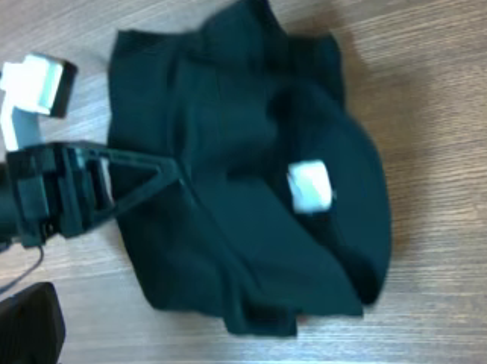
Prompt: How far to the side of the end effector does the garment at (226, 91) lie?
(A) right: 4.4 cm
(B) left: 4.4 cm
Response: (B)

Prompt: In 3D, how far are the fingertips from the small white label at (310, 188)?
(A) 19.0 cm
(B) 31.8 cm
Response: (A)

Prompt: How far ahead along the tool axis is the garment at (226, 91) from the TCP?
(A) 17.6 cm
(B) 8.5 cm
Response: (A)

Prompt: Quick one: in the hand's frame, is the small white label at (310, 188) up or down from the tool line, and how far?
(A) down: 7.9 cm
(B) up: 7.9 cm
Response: (A)

